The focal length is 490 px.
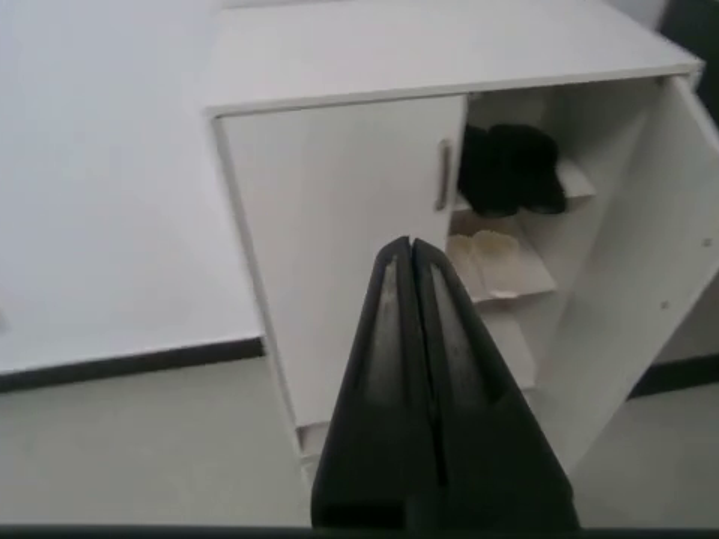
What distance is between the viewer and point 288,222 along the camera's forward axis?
22.30 inches

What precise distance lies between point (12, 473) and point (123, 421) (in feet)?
0.718

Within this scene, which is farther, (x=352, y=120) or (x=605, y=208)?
(x=605, y=208)

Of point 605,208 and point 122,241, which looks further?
point 122,241

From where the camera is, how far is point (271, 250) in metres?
0.590

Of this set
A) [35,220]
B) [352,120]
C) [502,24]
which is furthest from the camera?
[35,220]

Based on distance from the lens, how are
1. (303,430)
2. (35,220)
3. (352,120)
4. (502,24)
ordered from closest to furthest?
(352,120)
(502,24)
(35,220)
(303,430)

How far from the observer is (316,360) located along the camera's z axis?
2.526 feet

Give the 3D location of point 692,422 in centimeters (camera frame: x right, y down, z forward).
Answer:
(76.3, 35.1, 110.3)

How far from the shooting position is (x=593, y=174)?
2.322 feet

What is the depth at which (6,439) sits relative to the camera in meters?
1.050

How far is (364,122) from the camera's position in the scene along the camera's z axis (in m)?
0.499

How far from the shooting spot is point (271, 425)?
1.066m

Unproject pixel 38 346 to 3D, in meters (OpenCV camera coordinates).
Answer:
(-0.668, 0.161, 1.041)

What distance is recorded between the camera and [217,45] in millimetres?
566

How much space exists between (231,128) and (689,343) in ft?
3.426

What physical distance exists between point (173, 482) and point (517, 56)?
96.6 centimetres

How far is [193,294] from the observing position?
100.9 cm

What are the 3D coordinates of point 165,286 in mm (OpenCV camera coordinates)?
(-380, 34, 983)

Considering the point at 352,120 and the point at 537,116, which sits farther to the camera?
the point at 537,116

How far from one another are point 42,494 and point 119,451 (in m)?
0.150

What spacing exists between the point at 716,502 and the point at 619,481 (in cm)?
21.4

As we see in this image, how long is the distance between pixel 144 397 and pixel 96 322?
204 mm
